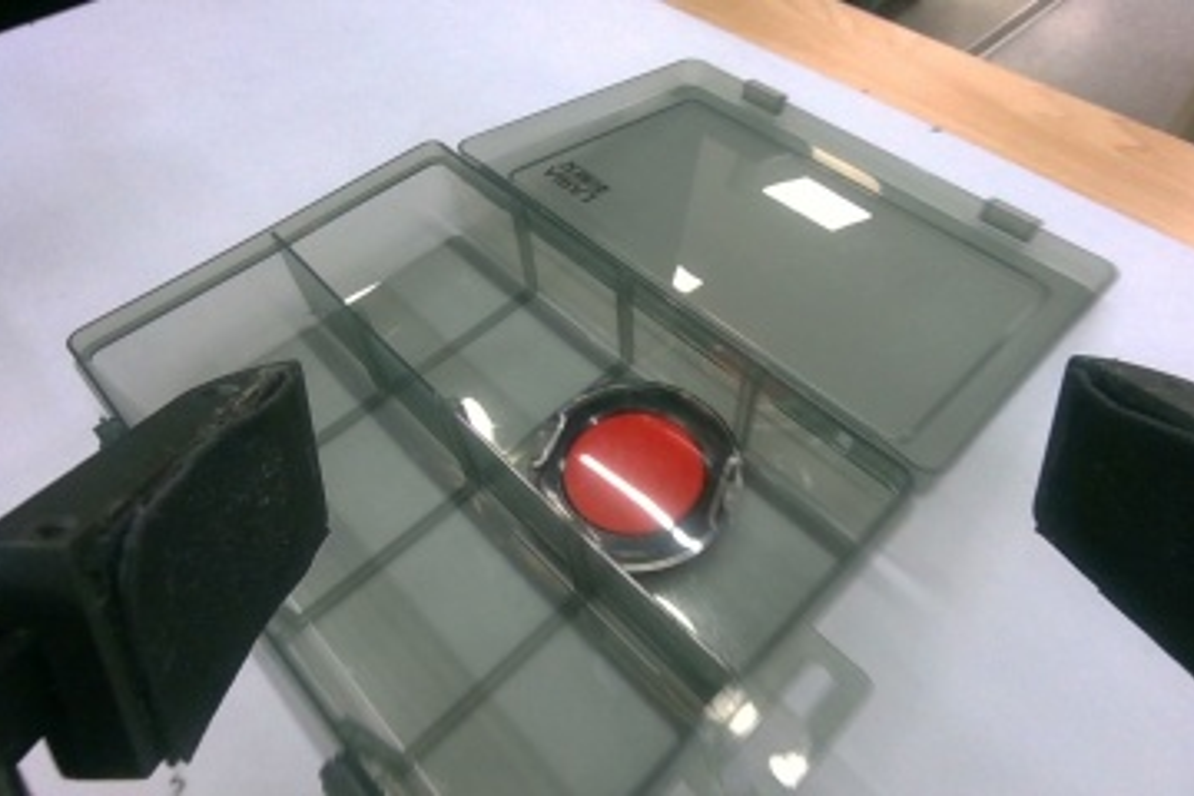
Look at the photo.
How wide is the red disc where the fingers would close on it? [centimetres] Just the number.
4.0

